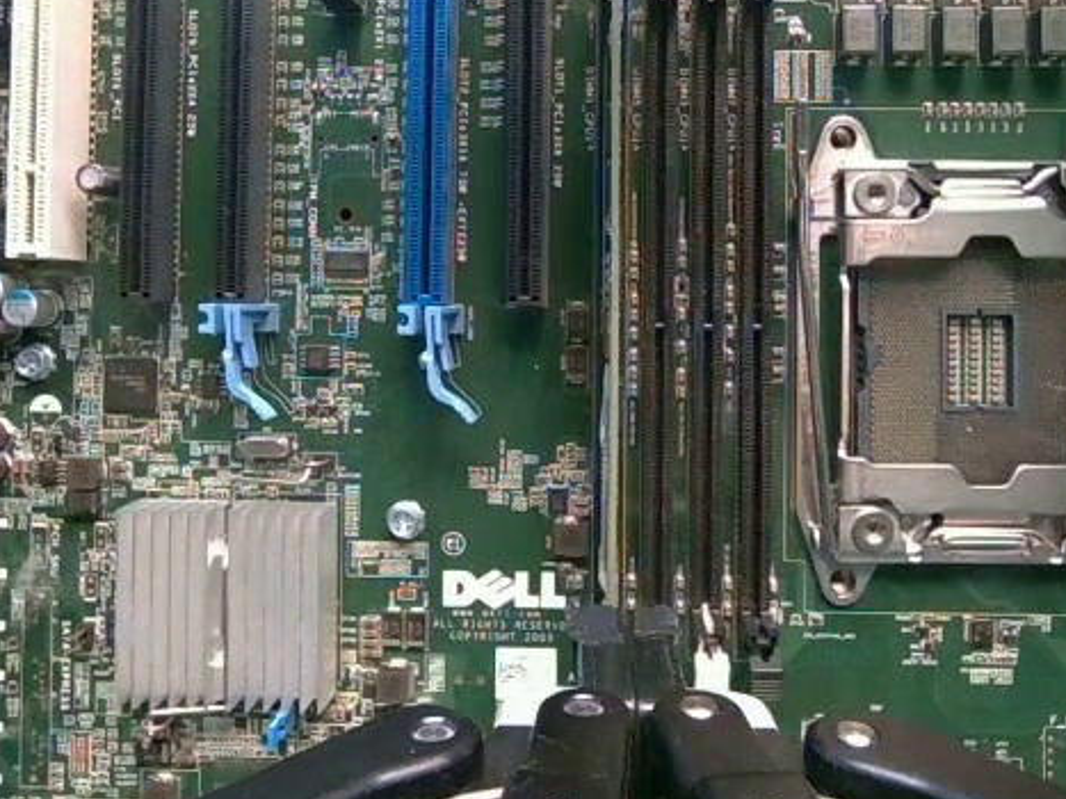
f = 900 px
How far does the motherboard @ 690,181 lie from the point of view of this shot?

The motherboard @ 690,181 sits 19.3 centimeters from the camera.

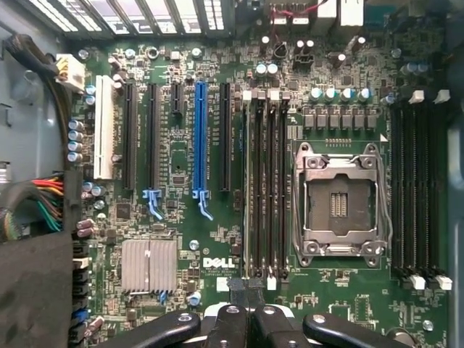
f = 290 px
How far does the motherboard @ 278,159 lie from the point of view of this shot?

The motherboard @ 278,159 sits 24.1 centimeters from the camera.

